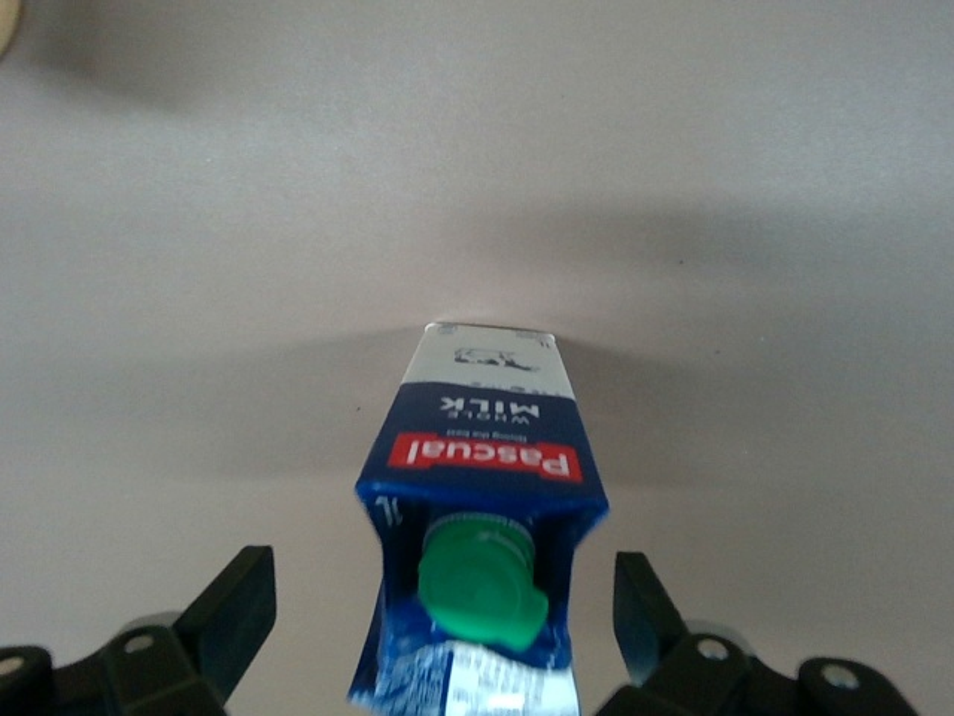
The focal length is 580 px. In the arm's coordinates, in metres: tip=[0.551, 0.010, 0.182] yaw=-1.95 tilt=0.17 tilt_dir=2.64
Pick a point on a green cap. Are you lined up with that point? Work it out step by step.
Green cap: at (482, 597)
Where the gripper would land: (445, 582)
Offset right in the picture ≈ 0.011 m
Offset up in the picture ≈ 0.004 m
Picture right, in the arm's axes = (cos(yaw), sin(yaw)) = (cos(-1.95), sin(-1.95)) = (-0.370, -0.929)
Picture up, in the arm's axes = (-sin(yaw), cos(yaw)) = (0.929, -0.370)
Move = offset right · picture right + offset up · picture up = 0.011 · (-0.370, -0.929) + 0.004 · (0.929, -0.370) = (0.000, -0.012) m
Target = tip + move = (0.551, 0.010) + (0.000, -0.012) = (0.551, -0.002) m
Distance to move = √(0.000² + (-0.012)²) = 0.012 m
Lined up (within 0.02 m)? 0.012 < 0.02, so yes
